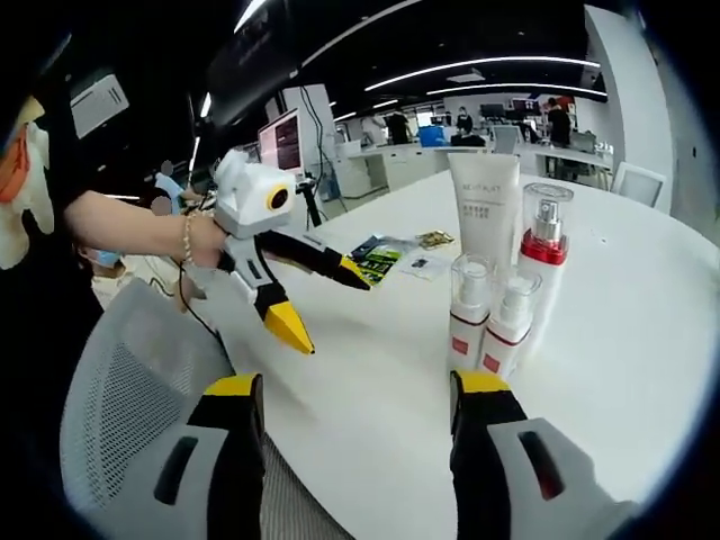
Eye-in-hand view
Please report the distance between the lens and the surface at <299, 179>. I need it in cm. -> It's about 68.6 cm away.
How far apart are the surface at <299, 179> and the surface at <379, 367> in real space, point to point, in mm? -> roughly 626 mm
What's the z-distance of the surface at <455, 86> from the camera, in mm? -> Its depth is about 3924 mm.
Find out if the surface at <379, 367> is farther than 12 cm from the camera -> Yes.
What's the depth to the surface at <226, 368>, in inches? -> 11.3 in, roughly.
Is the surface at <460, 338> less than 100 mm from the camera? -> No.
